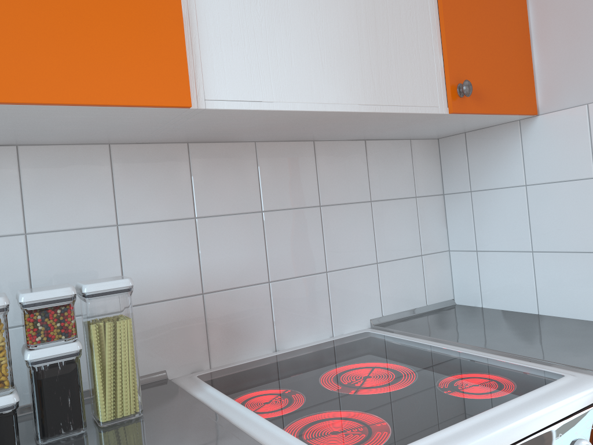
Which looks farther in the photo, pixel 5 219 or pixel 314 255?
pixel 314 255

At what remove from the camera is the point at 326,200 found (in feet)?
4.78

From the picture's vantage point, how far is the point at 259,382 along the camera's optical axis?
3.60 feet

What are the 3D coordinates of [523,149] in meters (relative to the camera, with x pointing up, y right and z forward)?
(0.19, 0.68, 1.44)

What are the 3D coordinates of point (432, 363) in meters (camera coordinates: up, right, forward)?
(-0.32, 0.33, 1.10)

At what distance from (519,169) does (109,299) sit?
115cm

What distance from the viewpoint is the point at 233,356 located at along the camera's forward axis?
1287 millimetres

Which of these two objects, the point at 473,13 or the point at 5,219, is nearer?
the point at 5,219

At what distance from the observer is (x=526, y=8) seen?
1379mm

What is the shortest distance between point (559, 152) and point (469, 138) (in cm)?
29

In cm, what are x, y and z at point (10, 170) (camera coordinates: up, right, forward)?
(9, -56, 105)

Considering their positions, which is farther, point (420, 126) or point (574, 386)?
point (420, 126)

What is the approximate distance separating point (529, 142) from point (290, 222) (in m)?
0.70

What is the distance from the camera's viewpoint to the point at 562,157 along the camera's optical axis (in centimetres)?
134

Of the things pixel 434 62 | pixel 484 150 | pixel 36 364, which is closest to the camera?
pixel 36 364

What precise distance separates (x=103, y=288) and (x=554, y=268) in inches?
45.5

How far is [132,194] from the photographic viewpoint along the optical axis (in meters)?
1.18

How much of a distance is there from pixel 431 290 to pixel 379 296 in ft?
0.71

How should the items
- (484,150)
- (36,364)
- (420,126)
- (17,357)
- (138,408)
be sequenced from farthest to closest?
(484,150) → (420,126) → (17,357) → (138,408) → (36,364)

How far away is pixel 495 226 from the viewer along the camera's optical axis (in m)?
1.54

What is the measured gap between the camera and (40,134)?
0.98 metres

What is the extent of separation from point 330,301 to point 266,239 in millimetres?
271

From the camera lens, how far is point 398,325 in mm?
1477
